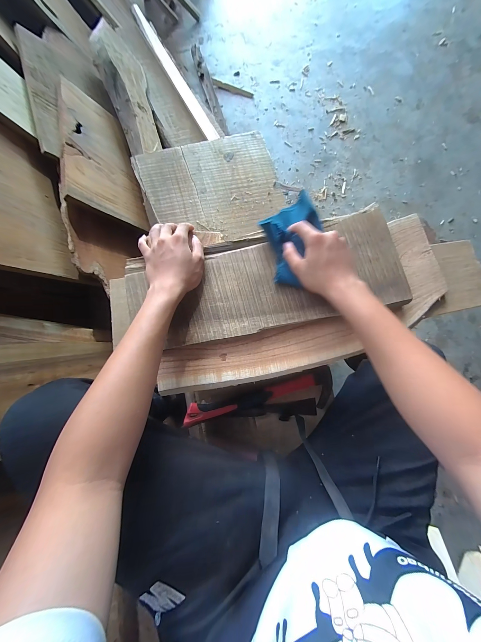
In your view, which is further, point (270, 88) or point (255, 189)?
point (270, 88)

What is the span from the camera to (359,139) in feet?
3.44

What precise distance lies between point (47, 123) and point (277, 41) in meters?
1.30

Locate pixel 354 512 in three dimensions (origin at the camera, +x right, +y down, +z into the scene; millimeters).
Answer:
(174, 291, 350)

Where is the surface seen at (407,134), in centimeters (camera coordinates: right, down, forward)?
(76.9, -86.2, 106.3)

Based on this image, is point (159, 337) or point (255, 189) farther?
point (255, 189)

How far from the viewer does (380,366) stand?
30.0cm

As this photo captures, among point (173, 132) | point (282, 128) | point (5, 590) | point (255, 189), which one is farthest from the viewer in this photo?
point (282, 128)

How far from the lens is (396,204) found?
985mm

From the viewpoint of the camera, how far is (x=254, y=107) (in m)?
1.08

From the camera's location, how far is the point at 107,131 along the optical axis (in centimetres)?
67.9

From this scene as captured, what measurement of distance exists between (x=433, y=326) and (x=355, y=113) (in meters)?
1.03

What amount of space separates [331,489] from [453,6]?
2349 mm

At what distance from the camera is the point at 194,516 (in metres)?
0.30

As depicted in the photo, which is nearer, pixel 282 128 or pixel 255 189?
pixel 255 189

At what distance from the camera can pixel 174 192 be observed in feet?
1.97

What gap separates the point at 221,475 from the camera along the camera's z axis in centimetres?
33.8

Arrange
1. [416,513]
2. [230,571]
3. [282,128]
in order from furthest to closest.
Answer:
[282,128] → [416,513] → [230,571]

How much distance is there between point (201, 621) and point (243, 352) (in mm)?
328

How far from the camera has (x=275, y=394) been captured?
1.624 feet

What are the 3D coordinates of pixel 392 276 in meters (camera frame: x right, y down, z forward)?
(0.267, -0.078, 0.406)

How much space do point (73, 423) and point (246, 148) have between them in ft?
2.41

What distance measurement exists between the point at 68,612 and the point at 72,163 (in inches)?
30.59
